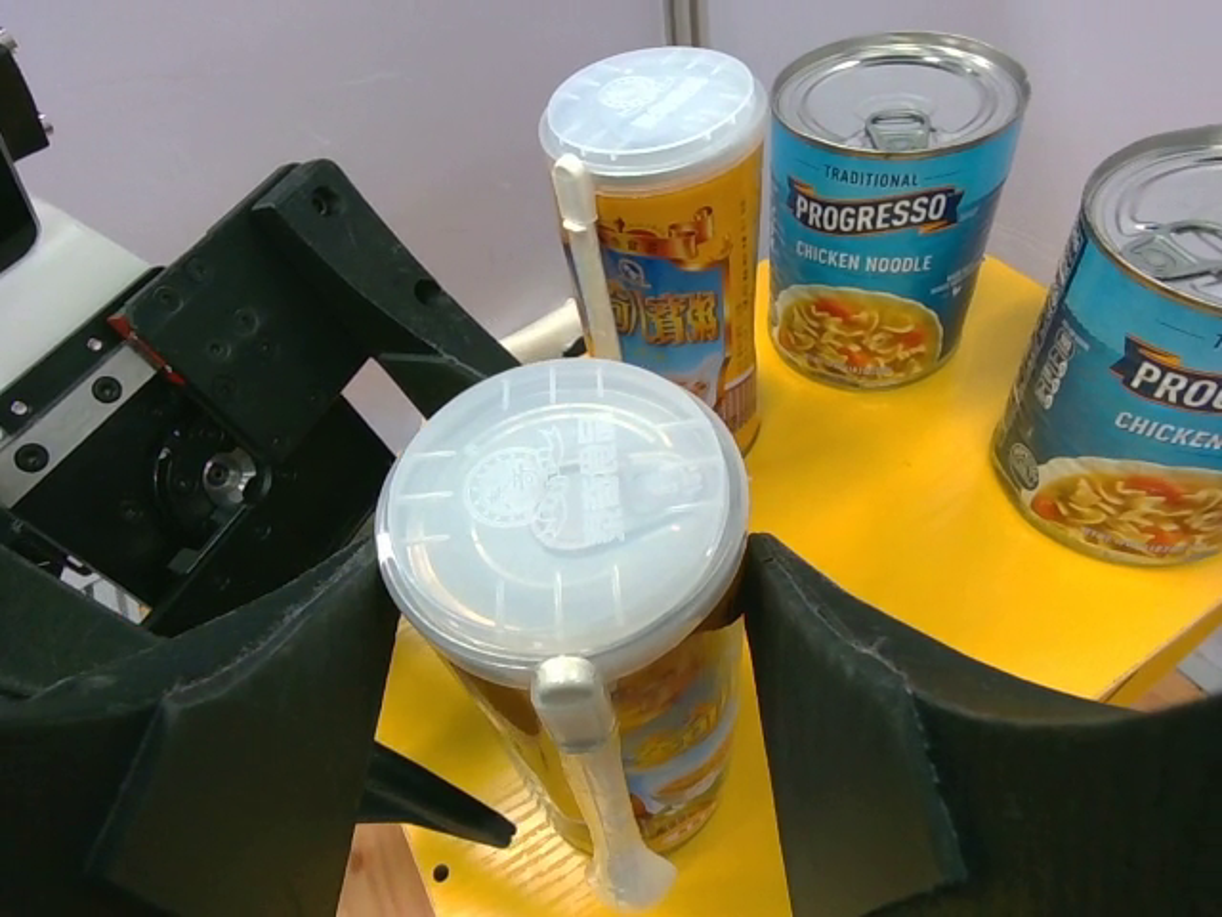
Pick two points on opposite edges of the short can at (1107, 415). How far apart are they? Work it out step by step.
Physical size ≈ 12.9 cm
Edge pixels: (1107, 159), (1107, 558)
Size in pixels = 558 − 159 = 399 px
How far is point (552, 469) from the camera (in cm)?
12.8
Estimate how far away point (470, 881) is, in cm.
22.3
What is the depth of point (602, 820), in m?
0.15
